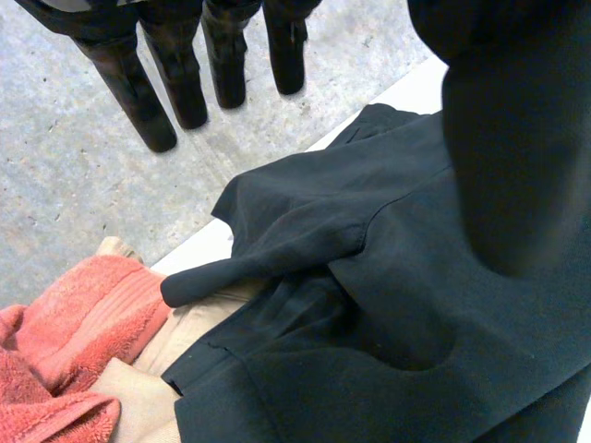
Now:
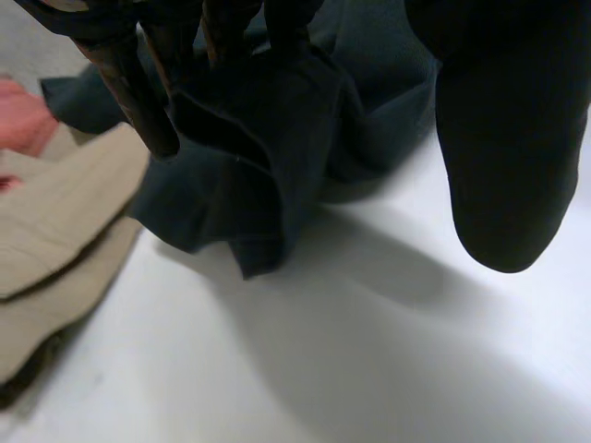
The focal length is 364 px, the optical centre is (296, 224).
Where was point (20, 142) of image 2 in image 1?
[129, 336]
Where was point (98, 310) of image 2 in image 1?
out of view
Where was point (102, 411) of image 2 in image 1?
out of view
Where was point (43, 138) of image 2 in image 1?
[152, 329]
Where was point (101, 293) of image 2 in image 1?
out of view
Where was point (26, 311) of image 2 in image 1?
out of view
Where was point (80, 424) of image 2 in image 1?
out of view
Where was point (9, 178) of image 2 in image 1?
[108, 401]
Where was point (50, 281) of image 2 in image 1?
out of view
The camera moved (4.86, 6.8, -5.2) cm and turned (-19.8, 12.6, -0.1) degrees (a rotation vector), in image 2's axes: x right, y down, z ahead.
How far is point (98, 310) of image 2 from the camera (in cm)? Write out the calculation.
In image 1: out of view, so can't triangulate
Estimated depth ≈ 20.3 cm
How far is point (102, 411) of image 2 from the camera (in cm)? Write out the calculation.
In image 1: out of view, so can't triangulate
Estimated depth ≈ 17.0 cm
